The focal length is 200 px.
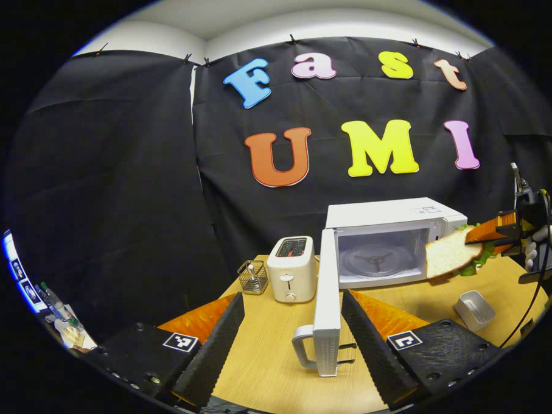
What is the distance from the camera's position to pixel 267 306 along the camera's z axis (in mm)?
504

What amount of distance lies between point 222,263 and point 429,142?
1275mm

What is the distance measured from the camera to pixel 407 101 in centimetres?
66.8

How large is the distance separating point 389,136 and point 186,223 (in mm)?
1044

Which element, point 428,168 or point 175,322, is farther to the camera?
point 428,168

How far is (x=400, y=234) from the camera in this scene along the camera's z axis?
1.956 ft

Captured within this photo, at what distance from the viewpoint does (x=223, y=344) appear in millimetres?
86

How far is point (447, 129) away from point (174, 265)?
149.4cm

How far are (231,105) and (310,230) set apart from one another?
82.3 cm

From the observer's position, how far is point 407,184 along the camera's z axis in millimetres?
750

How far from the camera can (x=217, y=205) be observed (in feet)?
3.08

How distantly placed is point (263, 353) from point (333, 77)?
1.24 meters

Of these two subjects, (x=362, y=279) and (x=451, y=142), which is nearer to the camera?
(x=362, y=279)

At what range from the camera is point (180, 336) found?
7.0 centimetres

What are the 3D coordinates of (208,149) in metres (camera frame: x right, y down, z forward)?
(-0.337, -0.318, 0.879)

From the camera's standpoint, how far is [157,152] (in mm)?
699

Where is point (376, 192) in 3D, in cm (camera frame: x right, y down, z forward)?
(45.6, -8.0, 80.2)

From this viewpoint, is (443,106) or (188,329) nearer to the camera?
(188,329)

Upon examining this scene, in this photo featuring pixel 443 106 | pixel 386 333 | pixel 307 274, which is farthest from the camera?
pixel 443 106

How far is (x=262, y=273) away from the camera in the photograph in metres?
0.60

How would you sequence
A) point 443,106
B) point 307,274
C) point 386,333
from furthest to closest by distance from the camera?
1. point 443,106
2. point 307,274
3. point 386,333

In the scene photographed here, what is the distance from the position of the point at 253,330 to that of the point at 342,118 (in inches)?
38.84

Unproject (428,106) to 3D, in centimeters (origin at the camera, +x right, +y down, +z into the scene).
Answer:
(74.9, -60.0, 62.4)
